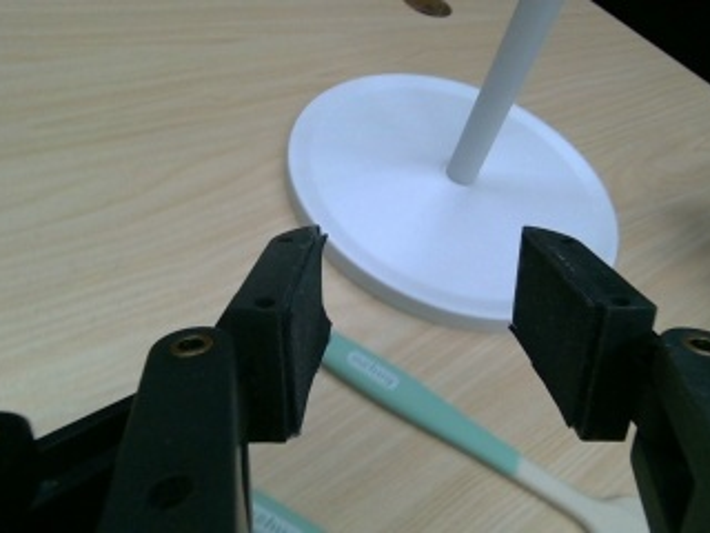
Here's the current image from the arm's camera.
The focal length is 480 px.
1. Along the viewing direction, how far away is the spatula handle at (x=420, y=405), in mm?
200 millimeters
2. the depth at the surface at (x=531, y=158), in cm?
31.9 centimeters
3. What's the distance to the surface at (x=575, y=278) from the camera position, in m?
0.084 meters
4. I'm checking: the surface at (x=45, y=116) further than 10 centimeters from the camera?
yes
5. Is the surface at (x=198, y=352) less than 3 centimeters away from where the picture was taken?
no
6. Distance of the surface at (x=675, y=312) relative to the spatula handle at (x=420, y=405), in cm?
18.2 centimeters
